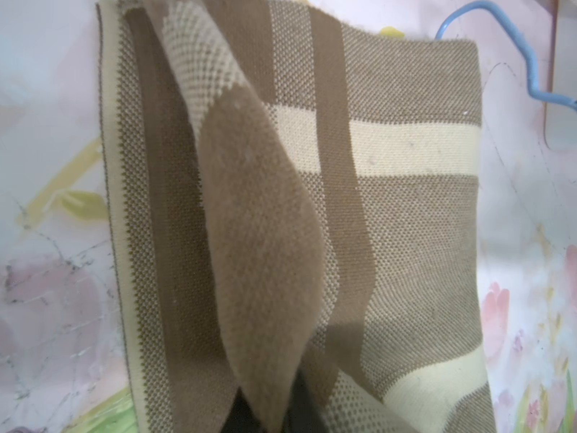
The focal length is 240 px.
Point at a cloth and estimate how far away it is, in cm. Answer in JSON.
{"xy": [290, 131], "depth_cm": 11.2}
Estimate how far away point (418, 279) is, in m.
0.131
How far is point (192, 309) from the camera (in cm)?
10.7
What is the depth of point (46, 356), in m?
0.103
